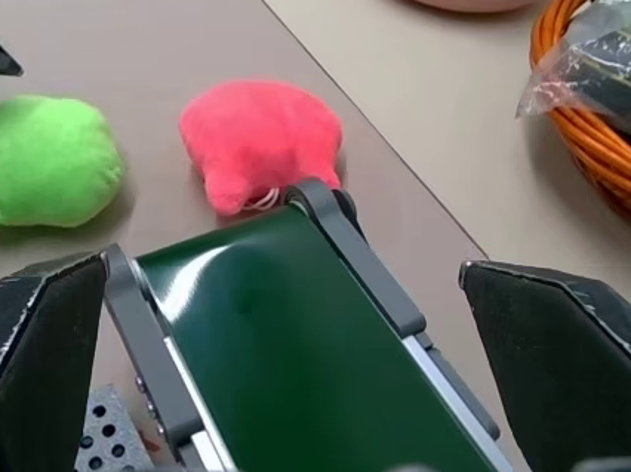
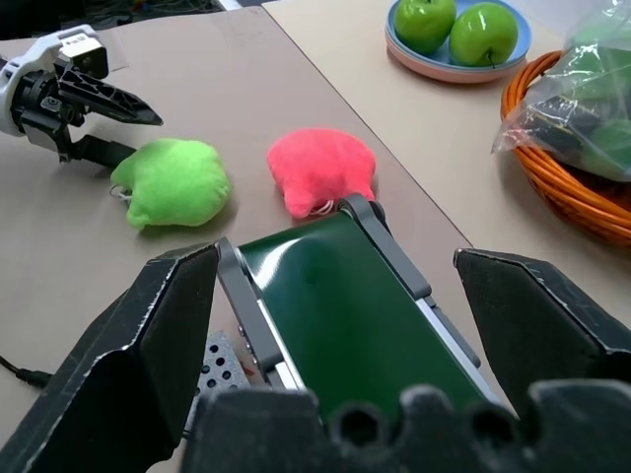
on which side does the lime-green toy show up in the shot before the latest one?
left
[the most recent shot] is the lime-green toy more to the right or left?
left
